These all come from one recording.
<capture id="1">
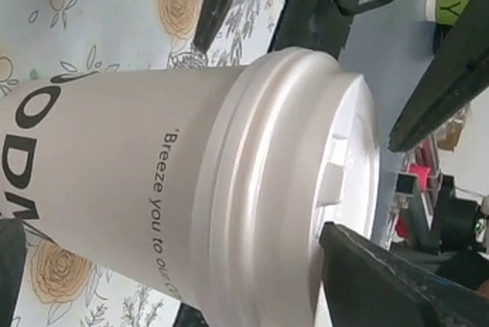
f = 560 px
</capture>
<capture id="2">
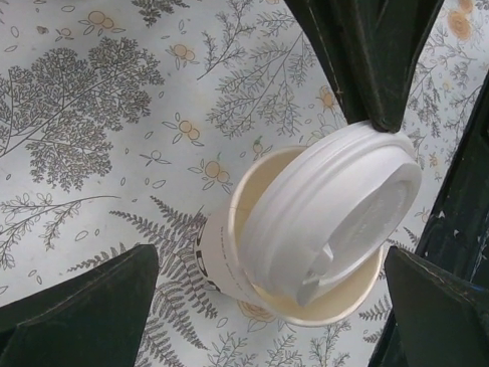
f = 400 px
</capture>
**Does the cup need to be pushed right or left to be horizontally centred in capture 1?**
Right.

